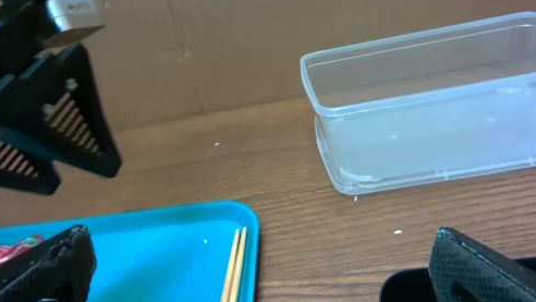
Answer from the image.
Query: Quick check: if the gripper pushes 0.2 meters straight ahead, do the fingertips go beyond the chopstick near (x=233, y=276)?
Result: yes
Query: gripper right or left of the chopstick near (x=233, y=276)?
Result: right
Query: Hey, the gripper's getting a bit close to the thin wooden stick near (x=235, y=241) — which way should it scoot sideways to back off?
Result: right
